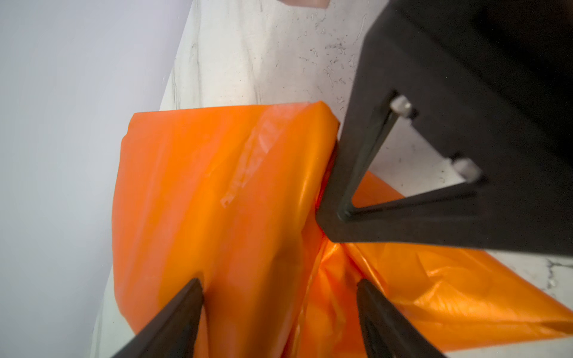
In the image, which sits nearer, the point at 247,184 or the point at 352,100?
the point at 352,100

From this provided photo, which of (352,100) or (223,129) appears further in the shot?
(223,129)

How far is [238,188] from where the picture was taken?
97mm

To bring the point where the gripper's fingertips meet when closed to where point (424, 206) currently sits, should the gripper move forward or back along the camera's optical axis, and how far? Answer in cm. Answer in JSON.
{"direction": "back", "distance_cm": 2.7}

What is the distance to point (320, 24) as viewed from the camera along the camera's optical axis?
0.186 metres

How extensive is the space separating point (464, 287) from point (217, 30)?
35.4 centimetres

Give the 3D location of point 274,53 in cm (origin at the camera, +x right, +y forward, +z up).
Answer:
(-0.8, 21.1, 12.2)

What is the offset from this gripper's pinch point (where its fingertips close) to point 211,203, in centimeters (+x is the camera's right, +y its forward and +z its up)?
(-3.6, 0.7, 3.8)

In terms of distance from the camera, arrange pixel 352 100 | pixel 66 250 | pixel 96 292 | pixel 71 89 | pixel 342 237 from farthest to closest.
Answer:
pixel 96 292 → pixel 66 250 → pixel 71 89 → pixel 342 237 → pixel 352 100

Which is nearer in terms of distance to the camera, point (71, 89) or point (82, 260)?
point (71, 89)

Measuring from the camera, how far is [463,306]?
9.1cm

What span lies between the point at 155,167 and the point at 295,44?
0.540 ft

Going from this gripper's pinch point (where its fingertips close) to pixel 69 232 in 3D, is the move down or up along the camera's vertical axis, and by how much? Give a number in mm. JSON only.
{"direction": "down", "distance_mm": 26}

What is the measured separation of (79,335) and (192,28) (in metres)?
0.508

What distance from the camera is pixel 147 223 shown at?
0.419ft

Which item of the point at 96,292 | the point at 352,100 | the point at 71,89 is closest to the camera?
the point at 352,100

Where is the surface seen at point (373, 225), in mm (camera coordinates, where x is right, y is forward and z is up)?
(35, 78, -17)

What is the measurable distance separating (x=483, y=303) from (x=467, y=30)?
0.108 meters

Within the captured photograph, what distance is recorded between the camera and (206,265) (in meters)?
0.096

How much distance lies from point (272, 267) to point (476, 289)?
95 mm

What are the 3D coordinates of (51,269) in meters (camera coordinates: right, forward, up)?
(-0.336, 0.292, -0.125)

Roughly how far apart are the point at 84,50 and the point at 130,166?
0.812 ft

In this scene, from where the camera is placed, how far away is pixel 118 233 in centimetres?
14.6

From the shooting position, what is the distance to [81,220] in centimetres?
30.7

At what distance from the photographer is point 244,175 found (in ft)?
0.318

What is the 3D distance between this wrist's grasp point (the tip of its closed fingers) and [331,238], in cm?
3.3

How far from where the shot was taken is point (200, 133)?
12.0 centimetres
